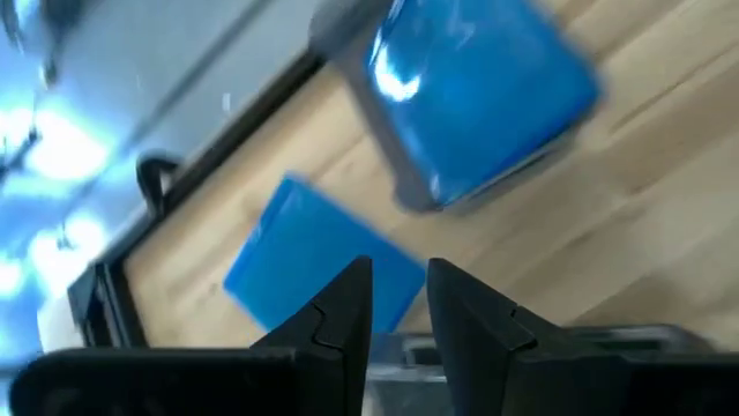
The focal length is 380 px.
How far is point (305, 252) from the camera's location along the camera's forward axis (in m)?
0.361

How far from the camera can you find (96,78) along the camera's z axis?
1914 millimetres

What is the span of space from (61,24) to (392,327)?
278.6 cm

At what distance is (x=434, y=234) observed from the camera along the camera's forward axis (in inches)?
12.35

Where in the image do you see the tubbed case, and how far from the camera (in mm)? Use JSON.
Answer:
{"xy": [479, 94], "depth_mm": 240}

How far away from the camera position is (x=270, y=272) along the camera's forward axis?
374 mm

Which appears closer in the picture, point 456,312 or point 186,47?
point 456,312

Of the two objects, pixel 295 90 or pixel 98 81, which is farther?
pixel 98 81

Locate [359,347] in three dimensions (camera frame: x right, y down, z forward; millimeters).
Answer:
(-2, 26, 73)

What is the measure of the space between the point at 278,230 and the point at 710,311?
0.343 m

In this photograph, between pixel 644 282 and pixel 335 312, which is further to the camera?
pixel 644 282

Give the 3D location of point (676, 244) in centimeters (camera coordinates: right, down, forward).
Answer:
(20.2, 2.2, 24.6)

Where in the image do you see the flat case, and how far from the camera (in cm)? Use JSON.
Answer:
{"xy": [312, 254], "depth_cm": 35.8}

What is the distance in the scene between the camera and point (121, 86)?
1.797 metres

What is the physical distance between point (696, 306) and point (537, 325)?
0.248 metres

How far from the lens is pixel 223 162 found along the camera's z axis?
1.394 feet

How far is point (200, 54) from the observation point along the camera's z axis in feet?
5.208

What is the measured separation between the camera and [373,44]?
30.7 centimetres

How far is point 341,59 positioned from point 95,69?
7.282 ft
